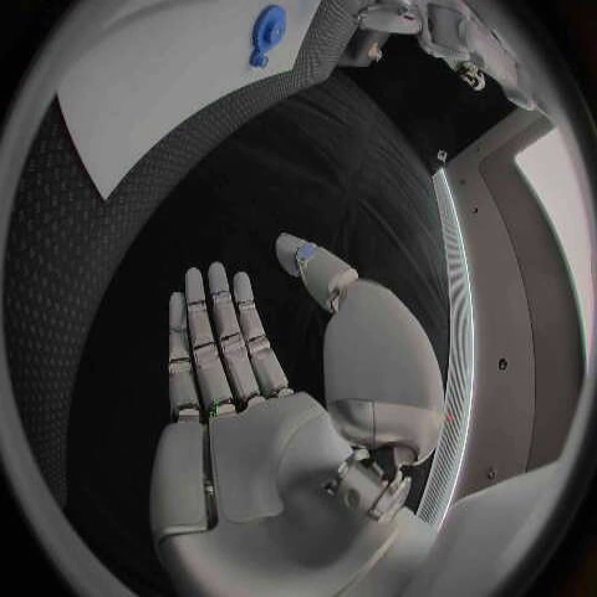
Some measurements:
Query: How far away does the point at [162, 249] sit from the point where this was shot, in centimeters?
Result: 18.2 centimeters
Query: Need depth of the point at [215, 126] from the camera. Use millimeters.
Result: 189 millimeters
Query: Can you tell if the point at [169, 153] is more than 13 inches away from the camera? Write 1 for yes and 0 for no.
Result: 0
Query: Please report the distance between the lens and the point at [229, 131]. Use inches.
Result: 9.0 inches
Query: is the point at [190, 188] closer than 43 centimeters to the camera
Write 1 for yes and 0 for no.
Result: 1
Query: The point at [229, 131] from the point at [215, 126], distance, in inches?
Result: 1.9 inches
